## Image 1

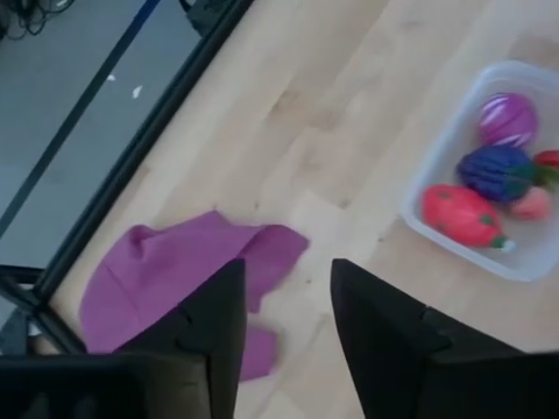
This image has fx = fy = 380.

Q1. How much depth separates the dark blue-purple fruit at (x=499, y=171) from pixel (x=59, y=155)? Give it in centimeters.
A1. approx. 130.1 cm

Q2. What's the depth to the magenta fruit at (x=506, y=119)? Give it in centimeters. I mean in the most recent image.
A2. approx. 33.9 cm

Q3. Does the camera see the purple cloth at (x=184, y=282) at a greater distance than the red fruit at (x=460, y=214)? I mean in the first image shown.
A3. yes

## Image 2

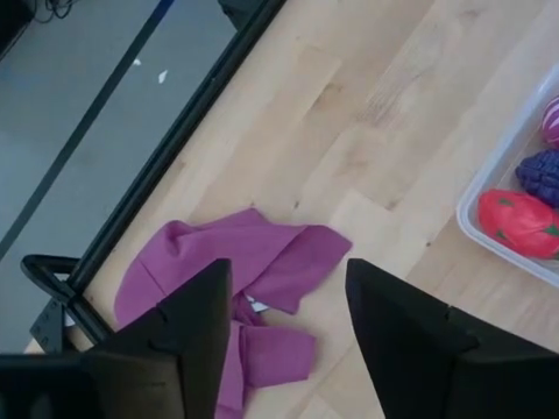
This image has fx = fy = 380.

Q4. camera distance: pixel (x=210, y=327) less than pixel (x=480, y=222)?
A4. yes

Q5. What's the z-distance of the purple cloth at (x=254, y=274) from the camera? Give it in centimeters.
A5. approx. 38.9 cm

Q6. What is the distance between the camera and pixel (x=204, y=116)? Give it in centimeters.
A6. approx. 47.3 cm

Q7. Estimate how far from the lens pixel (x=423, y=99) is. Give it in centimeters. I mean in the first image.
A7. approx. 40.8 cm

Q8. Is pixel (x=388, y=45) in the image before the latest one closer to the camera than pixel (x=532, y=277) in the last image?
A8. no

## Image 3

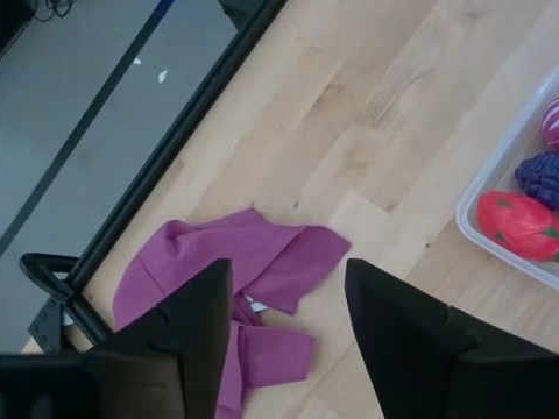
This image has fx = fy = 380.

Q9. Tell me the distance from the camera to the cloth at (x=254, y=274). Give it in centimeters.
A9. approx. 38.9 cm

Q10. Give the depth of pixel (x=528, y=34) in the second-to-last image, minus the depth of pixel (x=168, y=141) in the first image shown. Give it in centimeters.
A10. -9.7 cm

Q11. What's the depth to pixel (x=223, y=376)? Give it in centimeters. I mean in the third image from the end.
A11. approx. 6.9 cm

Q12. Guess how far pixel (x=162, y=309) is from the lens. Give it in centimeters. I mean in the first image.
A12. approx. 39.3 cm

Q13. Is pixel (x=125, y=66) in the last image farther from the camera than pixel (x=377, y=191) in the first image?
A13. yes

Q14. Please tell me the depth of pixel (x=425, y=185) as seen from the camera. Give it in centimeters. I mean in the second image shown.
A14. approx. 38.2 cm

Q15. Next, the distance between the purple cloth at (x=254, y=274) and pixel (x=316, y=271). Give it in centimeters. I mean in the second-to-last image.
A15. approx. 6.3 cm

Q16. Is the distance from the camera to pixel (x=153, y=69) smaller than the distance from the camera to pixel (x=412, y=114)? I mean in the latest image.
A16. no

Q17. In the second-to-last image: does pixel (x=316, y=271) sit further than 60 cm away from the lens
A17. no

